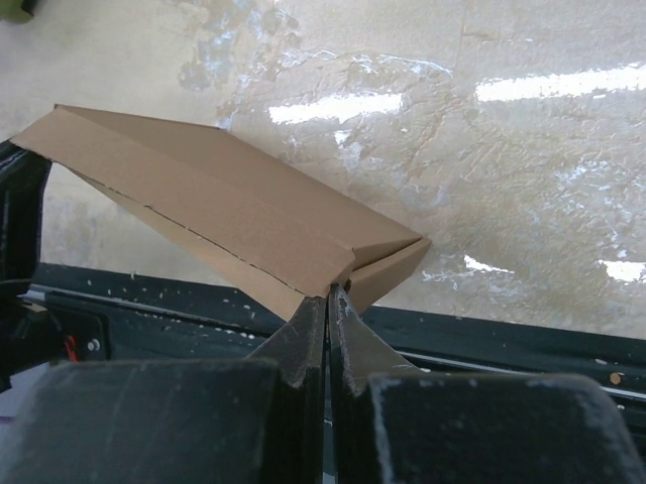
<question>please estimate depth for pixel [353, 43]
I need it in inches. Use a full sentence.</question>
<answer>Seen from the camera, pixel [353, 43] lies at a depth of 10.5 inches.</answer>
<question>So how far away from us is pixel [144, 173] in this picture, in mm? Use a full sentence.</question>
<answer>From the lens, pixel [144, 173] is about 201 millimeters away.</answer>
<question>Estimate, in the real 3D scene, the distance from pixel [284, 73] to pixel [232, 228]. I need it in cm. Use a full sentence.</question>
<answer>The distance of pixel [284, 73] from pixel [232, 228] is about 17.0 centimeters.</answer>
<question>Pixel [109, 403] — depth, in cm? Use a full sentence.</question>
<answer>The distance from the camera to pixel [109, 403] is 3.2 centimeters.</answer>
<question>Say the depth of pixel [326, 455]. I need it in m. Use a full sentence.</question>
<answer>The camera is separated from pixel [326, 455] by 0.323 meters.</answer>
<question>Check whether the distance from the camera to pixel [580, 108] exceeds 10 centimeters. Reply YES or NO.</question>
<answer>YES</answer>
